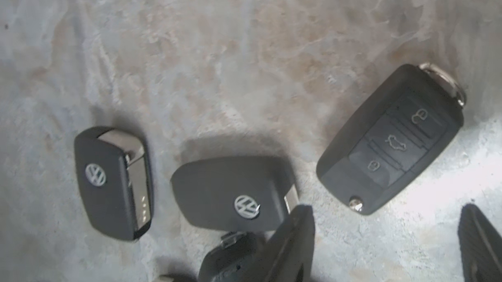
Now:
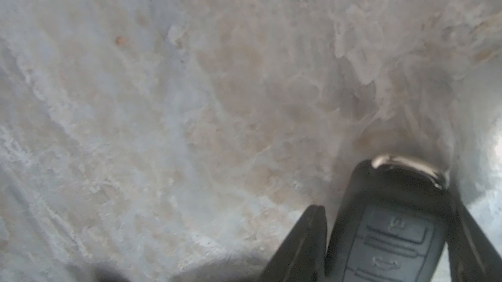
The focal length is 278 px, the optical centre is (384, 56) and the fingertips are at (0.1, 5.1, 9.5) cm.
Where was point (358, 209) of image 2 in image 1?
[397, 93]
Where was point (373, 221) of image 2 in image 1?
[404, 105]
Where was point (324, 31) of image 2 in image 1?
out of view
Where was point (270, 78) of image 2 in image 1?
out of view
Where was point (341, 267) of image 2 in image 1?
[360, 136]
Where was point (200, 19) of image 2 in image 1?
out of view
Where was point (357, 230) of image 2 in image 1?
[388, 108]
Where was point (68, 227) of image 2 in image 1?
[111, 70]
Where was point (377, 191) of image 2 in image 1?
[415, 85]
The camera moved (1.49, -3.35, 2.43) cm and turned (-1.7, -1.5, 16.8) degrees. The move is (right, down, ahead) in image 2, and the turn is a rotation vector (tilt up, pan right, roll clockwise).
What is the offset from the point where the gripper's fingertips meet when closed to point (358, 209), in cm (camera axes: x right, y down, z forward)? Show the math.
Match in image 1: (397, 93)
Lens distortion: small
Without the rotation = (397, 93) rotated by (1.7, 1.5, -16.8) degrees = (413, 78)
Parallax in y = 78 - 209 = -131 px
Pixels from centre = 78 - 56 = 22 px
Depth = (focal length * move down - pixels from centre * move ahead) / parallax = (278 * (-3.35) - 22 * 2.43) / (-131) = (-931.3 - 53.46) / (-131) = -984.76 / (-131) = 7.5 cm
Right of the camera: about -0.7 cm
Down from the camera: about 3.8 cm
Offset = (right, down, depth) - fingertips = (-0.7, 3.8, 7.5) - (0.1, 5.1, 9.5) = (-0.8, -1.3, -2.0) cm
Between the fingers? no
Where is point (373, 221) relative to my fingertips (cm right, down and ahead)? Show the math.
Match in image 1: (404, 105)
Lens distortion: small
Without the rotation = (404, 105) rotated by (1.7, 1.5, -16.8) degrees = (423, 88)
Parallax in y = 88 - 221 = -133 px
Pixels from centre = 88 - 56 = 32 px
Depth = (focal length * move down - pixels from centre * move ahead) / parallax = (278 * (-3.35) - 32 * 2.43) / (-133) = (-931.3 - 77.76) / (-133) = -1009.06 / (-133) = 7.6 cm
Right of the camera: about -0.3 cm
Down from the camera: about 4.2 cm
Offset = (right, down, depth) - fingertips = (-0.3, 4.2, 7.6) - (0.1, 5.1, 9.5) = (-0.4, -0.9, -1.9) cm
Between the fingers? maybe
